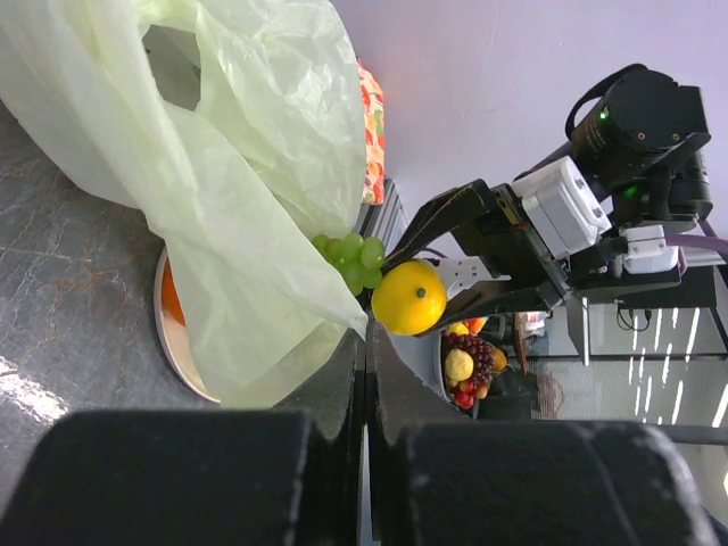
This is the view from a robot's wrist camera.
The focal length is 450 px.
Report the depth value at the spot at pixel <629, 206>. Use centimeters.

35.0

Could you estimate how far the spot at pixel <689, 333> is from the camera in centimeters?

420.9

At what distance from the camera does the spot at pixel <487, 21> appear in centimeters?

74.1

